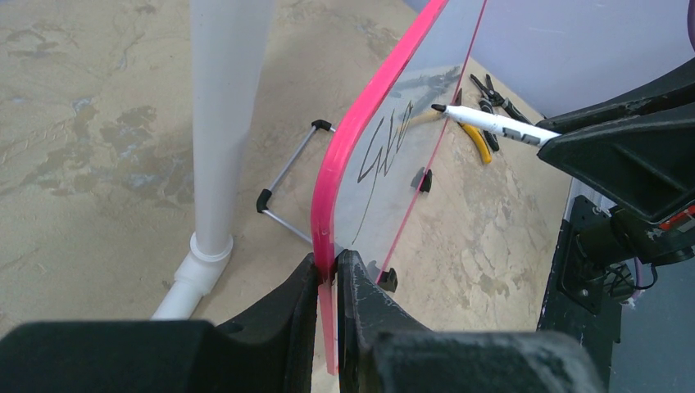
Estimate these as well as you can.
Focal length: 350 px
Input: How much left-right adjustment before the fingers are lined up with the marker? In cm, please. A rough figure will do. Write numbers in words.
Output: Right: nine centimetres.
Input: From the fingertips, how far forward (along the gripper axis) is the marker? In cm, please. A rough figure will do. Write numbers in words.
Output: Seven centimetres.
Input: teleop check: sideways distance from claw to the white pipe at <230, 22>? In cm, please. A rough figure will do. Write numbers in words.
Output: Left: three centimetres.
